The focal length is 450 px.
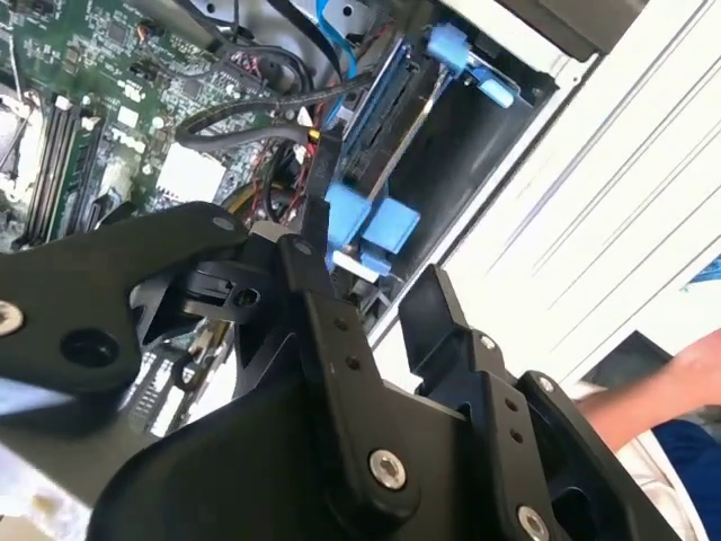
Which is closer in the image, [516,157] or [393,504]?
[393,504]

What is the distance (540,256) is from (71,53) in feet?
1.361

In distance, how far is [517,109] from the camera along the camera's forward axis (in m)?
0.216

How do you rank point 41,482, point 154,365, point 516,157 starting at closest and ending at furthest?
point 41,482 → point 516,157 → point 154,365

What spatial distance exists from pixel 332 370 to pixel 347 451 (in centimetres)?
1.6

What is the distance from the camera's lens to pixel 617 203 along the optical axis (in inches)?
15.06

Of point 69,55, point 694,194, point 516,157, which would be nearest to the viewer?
point 516,157

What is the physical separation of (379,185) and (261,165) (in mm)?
168

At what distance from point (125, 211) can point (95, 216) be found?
4.3cm

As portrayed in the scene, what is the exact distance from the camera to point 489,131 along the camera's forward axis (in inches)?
9.60

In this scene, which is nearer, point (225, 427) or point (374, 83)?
point (225, 427)

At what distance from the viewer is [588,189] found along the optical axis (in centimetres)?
37.9

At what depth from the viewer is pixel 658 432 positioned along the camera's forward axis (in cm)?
64.6

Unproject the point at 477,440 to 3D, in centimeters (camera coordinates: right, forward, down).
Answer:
(2.4, 8.8, 3.4)

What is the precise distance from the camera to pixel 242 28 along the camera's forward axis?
1.008ft

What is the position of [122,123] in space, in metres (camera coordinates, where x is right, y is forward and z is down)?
(-0.186, 0.347, -0.114)

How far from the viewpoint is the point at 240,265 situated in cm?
10.3

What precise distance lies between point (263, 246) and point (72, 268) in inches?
1.80

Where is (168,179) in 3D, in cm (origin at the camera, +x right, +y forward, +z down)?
(-15.5, 36.2, -7.2)

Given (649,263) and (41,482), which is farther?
(649,263)

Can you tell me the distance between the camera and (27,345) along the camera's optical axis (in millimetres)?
61

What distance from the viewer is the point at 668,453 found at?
633mm

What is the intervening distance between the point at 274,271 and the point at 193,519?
0.062 meters
